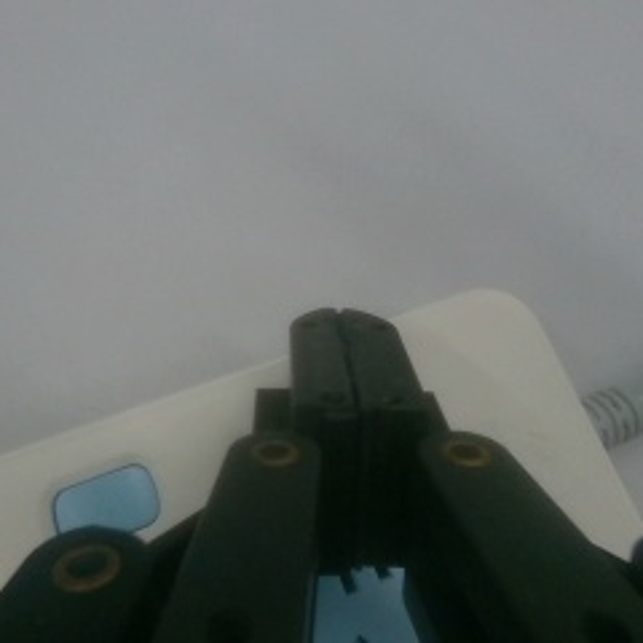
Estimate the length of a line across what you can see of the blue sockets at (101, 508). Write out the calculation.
Real size ≈ 1.8 cm
Edges: (54, 524), (155, 490)
Size in pixels = √((155 - 54)² + (524 - 490)²) = 107 px
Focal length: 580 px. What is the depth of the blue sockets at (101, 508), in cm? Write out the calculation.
Distance from the camera = focal length · real size / size in pixels = 580 · 1.8 / 107 = 9.8 cm
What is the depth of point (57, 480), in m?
0.105
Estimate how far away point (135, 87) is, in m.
0.165
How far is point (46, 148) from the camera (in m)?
0.157
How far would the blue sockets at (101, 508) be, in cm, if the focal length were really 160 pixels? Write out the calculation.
Distance from the camera = focal length · real size / size in pixels = 160 · 1.8 / 107 = 2.7 cm
